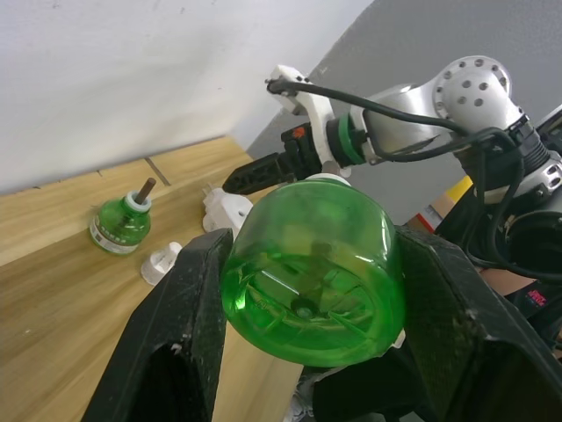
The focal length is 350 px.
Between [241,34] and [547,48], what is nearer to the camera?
[241,34]

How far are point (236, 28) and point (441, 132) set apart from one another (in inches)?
8.79

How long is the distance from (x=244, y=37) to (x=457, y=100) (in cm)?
23.1

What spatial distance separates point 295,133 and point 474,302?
0.903 ft

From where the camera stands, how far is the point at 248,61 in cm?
43.3

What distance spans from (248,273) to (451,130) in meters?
0.248

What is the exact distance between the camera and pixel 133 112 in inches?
12.91

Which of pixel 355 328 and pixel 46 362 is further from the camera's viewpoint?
pixel 46 362

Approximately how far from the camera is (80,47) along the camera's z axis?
22.1 centimetres

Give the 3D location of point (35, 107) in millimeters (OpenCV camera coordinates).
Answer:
(-164, -68, 232)

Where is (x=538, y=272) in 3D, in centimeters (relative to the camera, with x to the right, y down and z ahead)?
(20.8, 5.1, 27.6)

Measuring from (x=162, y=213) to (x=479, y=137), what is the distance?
30.2 cm

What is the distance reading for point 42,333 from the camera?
0.740ft

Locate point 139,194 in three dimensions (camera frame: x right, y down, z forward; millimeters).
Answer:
(-118, -12, 293)

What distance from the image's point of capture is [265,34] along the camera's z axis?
0.412 m

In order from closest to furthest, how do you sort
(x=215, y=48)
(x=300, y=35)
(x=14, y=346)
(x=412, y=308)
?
(x=412, y=308)
(x=14, y=346)
(x=215, y=48)
(x=300, y=35)

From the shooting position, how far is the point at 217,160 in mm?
517

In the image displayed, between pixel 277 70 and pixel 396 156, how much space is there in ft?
0.413

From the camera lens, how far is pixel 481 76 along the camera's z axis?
26.3 centimetres

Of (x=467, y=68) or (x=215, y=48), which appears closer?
(x=467, y=68)

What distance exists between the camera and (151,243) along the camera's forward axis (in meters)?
0.335

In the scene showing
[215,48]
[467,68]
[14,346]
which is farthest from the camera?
[215,48]

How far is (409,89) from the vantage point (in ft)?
0.899
